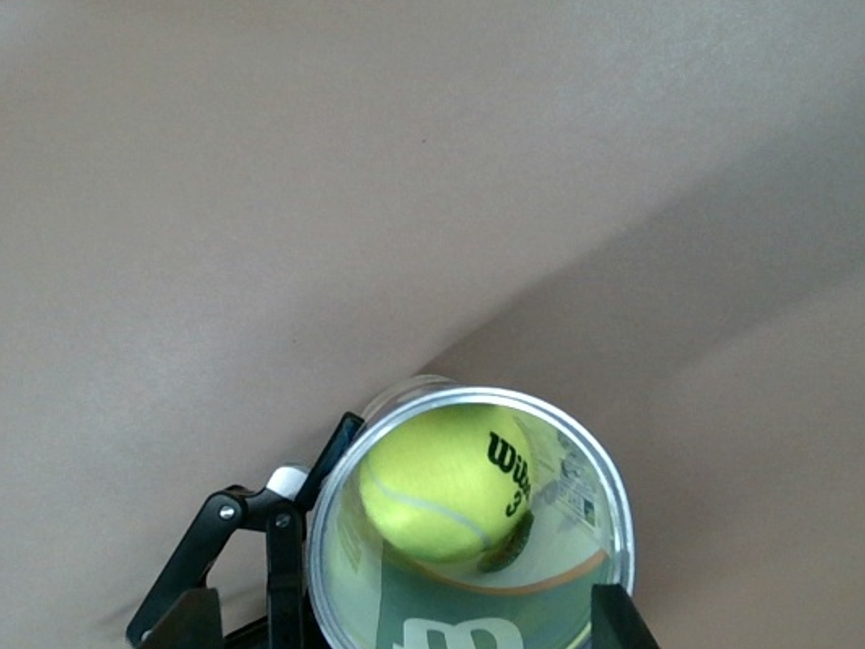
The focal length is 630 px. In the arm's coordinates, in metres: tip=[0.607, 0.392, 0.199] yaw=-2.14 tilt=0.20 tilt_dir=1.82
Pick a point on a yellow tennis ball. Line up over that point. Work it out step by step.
Yellow tennis ball: at (447, 482)
Going straight down, the gripper lands at: (429, 523)
Error right in the image ≈ 0.005 m
Error up in the image ≈ 0.013 m
Image right, in the arm's axes = (cos(yaw), sin(yaw)) = (cos(-2.14), sin(-2.14)) = (-0.539, -0.842)
Image up, in the arm's axes = (-sin(yaw), cos(yaw)) = (0.842, -0.539)
Move = error right × image right + error up × image up = 0.005 × (-0.539, -0.842) + 0.013 × (0.842, -0.539) = (0.008, -0.011) m
New position = tip + move = (0.607, 0.392) + (0.008, -0.011) = (0.615, 0.381) m
Length of the move = √(0.008² + (-0.011)²) = 0.014 m
Already lined up (within 0.02 m)? 0.014 < 0.02, so yes
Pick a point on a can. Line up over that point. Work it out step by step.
Can: at (450, 640)
Going straight down, the gripper lands at: (429, 523)
Error right in the image ≈ 0.008 m
Error up in the image ≈ -0.028 m
Image right, in the arm's axes = (cos(yaw), sin(yaw)) = (cos(-2.14), sin(-2.14)) = (-0.539, -0.842)
Image up, in the arm's axes = (-sin(yaw), cos(yaw)) = (0.842, -0.539)
Move = error right × image right + error up × image up = 0.008 × (-0.539, -0.842) + (-0.028) × (0.842, -0.539) = (-0.028, 0.008) m
New position = tip + move = (0.607, 0.392) + (-0.028, 0.008) = (0.579, 0.400) m
Length of the move = √((-0.028)² + 0.008²) = 0.029 m
Already lined up (within 0.02 m)? 0.029 ≥ 0.02, so no
